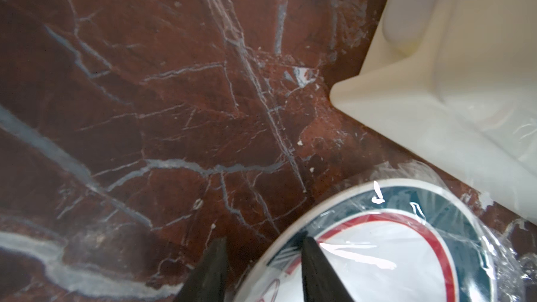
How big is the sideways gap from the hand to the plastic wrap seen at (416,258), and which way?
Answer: 3.5 inches to the right
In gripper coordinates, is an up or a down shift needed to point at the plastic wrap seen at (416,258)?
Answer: down
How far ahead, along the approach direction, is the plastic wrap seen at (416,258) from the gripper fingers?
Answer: 0.5 inches
